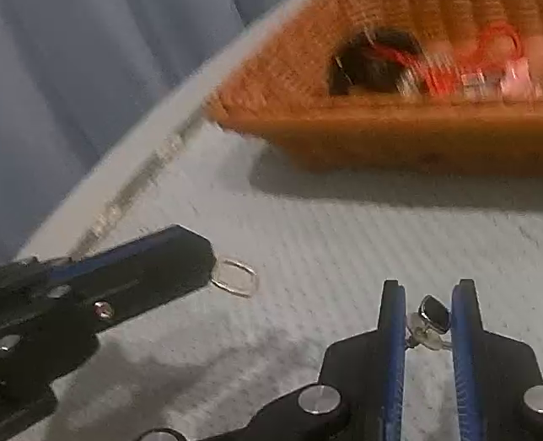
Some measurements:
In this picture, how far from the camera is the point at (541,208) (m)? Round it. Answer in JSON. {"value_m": 0.21}
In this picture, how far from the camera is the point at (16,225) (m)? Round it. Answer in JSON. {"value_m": 0.57}
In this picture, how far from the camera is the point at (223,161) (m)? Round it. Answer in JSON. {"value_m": 0.37}
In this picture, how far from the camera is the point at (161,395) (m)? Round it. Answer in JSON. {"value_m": 0.24}
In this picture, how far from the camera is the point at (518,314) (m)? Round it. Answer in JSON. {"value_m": 0.18}
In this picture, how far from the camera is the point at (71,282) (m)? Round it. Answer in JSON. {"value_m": 0.14}
